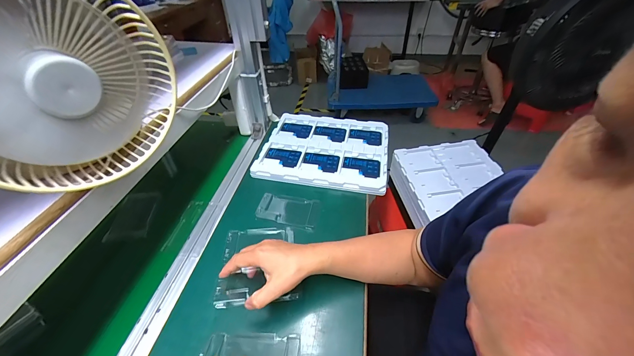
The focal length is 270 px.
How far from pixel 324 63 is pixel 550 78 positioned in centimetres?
215.8

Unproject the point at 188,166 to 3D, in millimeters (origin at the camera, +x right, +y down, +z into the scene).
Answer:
(-450, -39, 938)

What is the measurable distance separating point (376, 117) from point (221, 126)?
4.893 ft

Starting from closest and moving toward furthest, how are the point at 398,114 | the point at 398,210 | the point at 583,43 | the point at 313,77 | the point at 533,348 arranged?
1. the point at 533,348
2. the point at 583,43
3. the point at 398,210
4. the point at 398,114
5. the point at 313,77

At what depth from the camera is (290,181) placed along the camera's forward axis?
0.629 meters

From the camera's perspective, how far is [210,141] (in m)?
0.896

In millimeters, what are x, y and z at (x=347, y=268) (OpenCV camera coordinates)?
(47, 139, 414)

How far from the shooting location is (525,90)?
27.08 inches

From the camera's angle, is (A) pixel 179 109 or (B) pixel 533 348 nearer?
(B) pixel 533 348

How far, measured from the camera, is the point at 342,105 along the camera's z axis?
197.1 centimetres

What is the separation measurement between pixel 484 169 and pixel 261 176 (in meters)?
0.646

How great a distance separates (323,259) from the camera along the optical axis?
0.391m

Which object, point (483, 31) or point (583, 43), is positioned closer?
point (583, 43)

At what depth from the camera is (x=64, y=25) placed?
0.259 m

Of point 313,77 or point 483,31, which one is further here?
point 313,77

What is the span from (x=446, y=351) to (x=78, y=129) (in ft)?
1.475

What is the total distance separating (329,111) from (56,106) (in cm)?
224.4

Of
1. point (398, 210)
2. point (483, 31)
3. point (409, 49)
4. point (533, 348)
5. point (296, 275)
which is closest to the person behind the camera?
point (533, 348)

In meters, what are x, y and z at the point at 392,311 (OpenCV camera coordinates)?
(0.143, 0.255, 0.513)

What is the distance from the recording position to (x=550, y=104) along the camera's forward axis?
28.13 inches

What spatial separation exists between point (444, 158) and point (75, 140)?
86.0cm

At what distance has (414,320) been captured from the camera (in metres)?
0.496

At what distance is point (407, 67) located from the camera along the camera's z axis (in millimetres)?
2254
